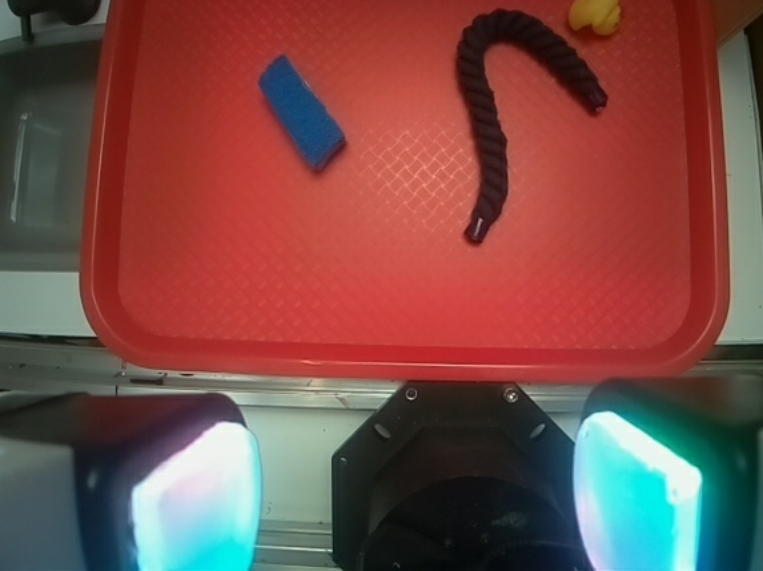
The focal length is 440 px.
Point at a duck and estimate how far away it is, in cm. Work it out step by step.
Location: (595, 9)
Edges: (569, 10), (621, 10)
Span in the image = 621 - 569 = 52 px
Actual span ~ 3.5 cm
Depth = focal length * actual span / span in the image = 440 * 3.5 / 52 = 29.6 cm
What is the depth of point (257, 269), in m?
0.283
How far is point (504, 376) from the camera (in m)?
0.262
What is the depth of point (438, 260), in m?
0.283
